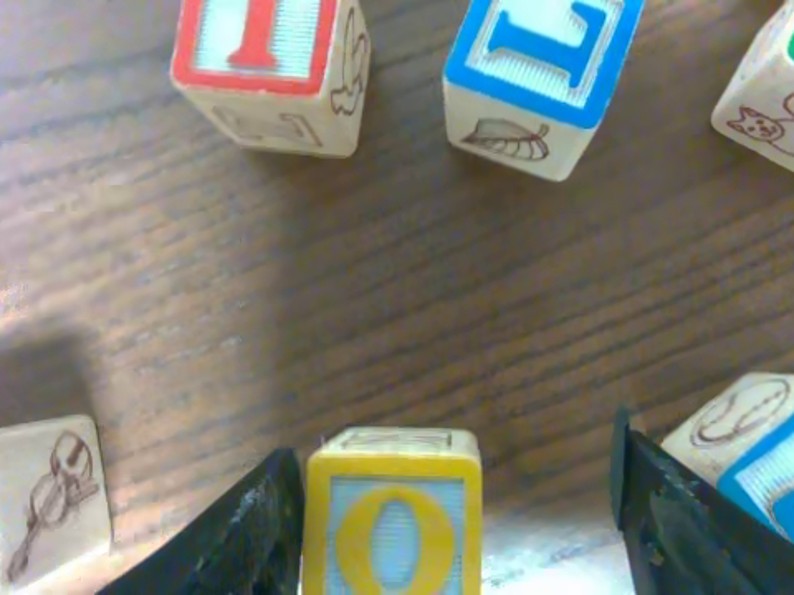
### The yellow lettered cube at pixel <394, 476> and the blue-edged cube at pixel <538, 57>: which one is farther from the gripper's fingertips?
blue-edged cube

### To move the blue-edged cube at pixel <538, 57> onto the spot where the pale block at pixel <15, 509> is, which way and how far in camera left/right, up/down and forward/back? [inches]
left by 3.7, down by 3.2 and back by 0.1

